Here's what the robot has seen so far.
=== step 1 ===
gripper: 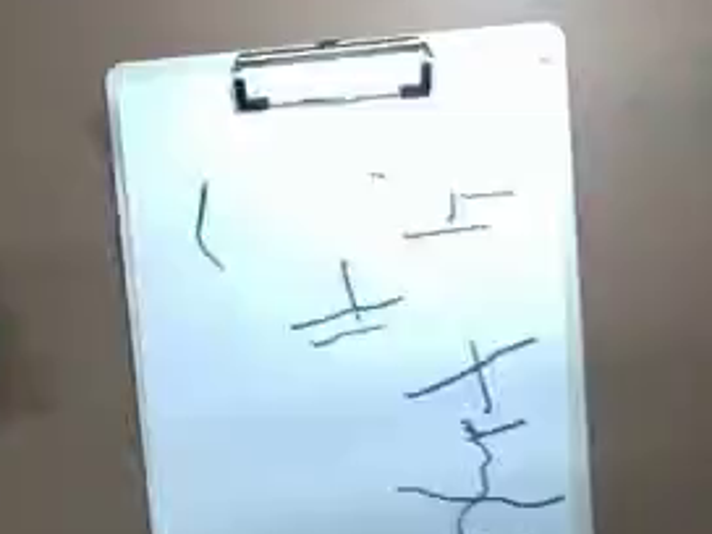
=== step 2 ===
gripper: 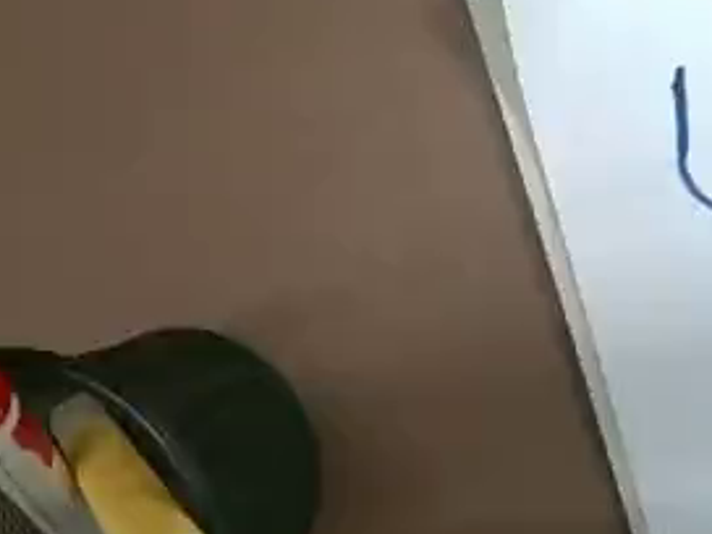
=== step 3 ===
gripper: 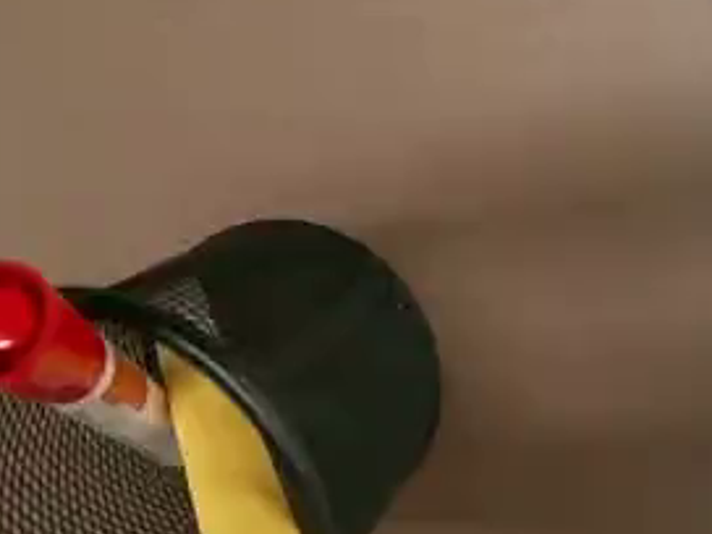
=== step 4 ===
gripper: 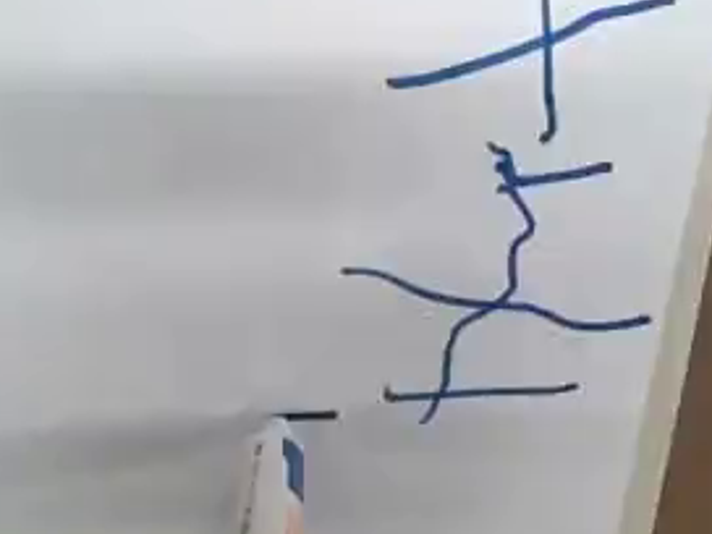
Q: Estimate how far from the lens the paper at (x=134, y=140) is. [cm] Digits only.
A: 24.0
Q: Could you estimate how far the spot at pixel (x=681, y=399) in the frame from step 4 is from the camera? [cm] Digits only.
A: 27.8
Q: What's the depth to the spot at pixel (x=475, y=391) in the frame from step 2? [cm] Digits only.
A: 27.3
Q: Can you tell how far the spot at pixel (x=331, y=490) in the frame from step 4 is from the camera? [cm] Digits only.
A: 27.4
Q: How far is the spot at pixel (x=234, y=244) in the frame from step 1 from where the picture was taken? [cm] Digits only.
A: 49.8
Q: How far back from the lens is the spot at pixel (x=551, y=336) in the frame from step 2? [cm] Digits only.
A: 26.9
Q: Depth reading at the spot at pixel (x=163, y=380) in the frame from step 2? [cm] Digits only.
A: 22.1
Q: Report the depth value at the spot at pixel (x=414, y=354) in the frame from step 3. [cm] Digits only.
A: 23.4
